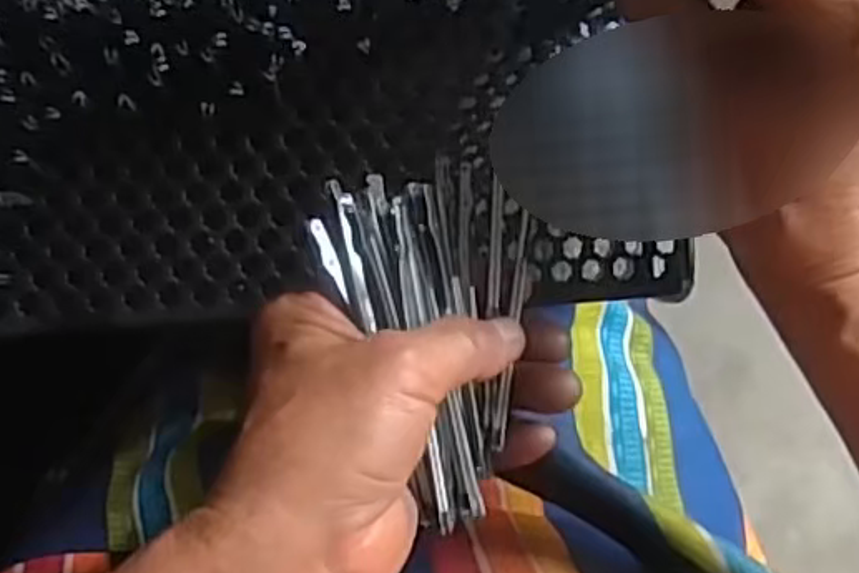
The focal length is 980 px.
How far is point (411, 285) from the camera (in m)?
0.31
